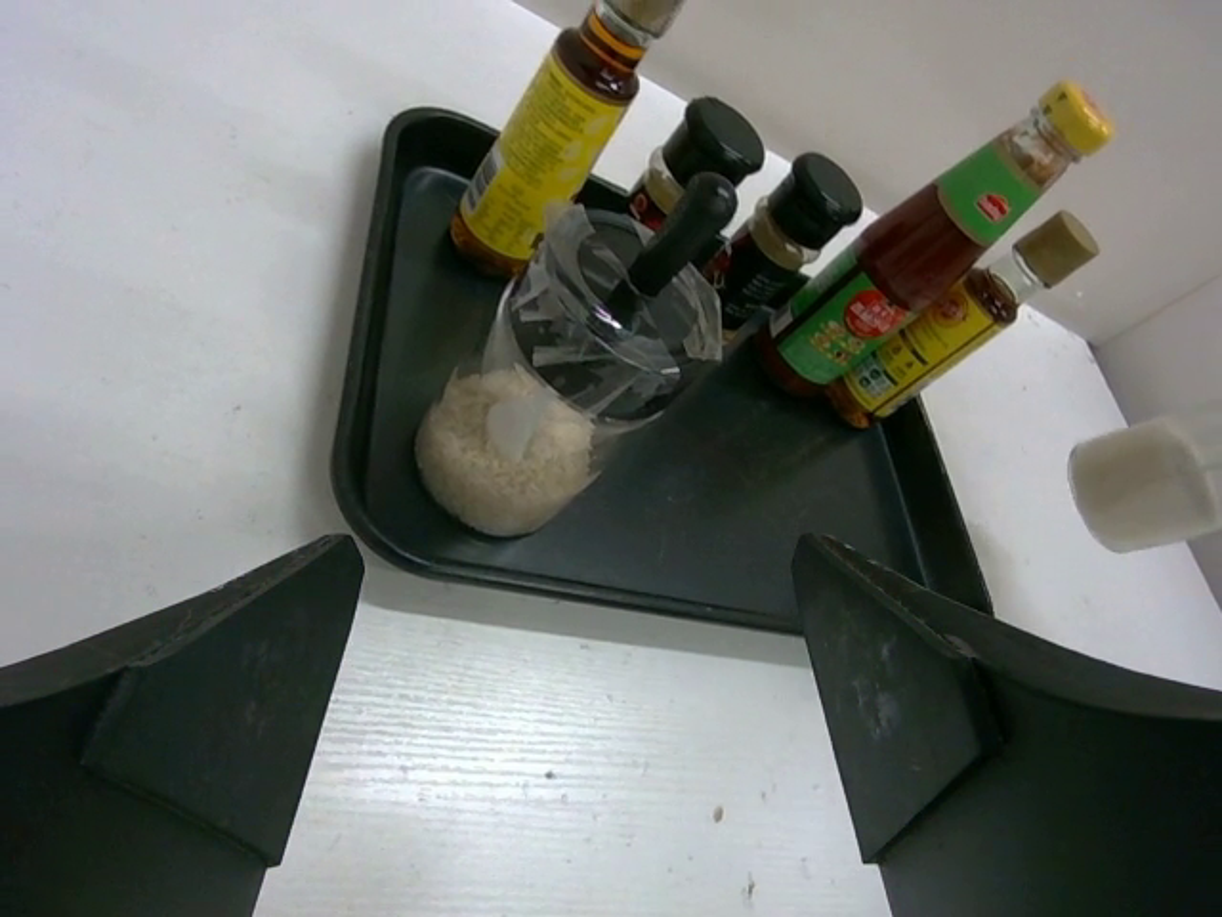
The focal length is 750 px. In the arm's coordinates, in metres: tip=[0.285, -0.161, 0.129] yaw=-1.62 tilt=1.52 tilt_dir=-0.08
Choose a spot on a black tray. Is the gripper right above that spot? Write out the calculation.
Black tray: at (690, 526)
Where the gripper would land: (382, 712)
Offset right in the picture ~ 0.122 m
Offset up in the picture ~ 0.103 m
Picture right, in the arm's axes = (cos(yaw), sin(yaw)) = (cos(-1.62), sin(-1.62)) = (-0.049, -0.999)
Picture up, in the arm's axes = (-sin(yaw), cos(yaw)) = (0.999, -0.049)
Move = offset right * picture right + offset up * picture up = 0.122 * (-0.049, -0.999) + 0.103 * (0.999, -0.049) = (0.097, -0.127) m
Target = tip + move = (0.285, -0.161) + (0.097, -0.127) = (0.382, -0.288) m
Distance to move = sqrt(0.097**2 + (-0.127)**2) = 0.160 m
Lined up (within 0.02 m)? 0.160 >= 0.02, so no
